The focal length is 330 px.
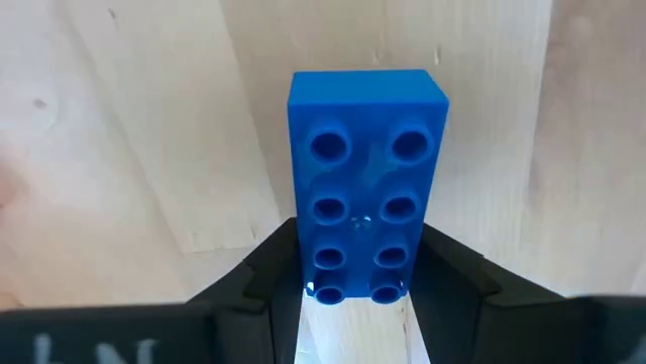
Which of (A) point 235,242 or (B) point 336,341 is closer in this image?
(A) point 235,242

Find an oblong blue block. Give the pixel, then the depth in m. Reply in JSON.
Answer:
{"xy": [365, 173], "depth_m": 0.071}

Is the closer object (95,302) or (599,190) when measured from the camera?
(599,190)

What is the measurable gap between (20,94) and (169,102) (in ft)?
0.17

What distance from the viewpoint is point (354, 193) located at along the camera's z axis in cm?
7.4

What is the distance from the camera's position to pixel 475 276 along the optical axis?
68 mm

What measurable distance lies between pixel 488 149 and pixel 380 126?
64 mm

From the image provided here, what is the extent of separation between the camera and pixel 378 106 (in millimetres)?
63

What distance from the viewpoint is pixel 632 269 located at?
132 mm

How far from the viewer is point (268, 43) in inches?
3.89

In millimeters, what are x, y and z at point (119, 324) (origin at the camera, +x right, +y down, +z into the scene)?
(-21, 15, 35)

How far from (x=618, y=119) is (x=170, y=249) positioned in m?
0.17

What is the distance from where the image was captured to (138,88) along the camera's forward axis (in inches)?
4.23

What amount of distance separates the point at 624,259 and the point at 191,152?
0.17 m

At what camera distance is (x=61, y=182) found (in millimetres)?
127

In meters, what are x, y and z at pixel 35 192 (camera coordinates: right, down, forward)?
(-0.114, 0.004, 0.130)

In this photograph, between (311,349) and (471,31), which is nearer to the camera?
(471,31)

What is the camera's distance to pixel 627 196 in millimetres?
116
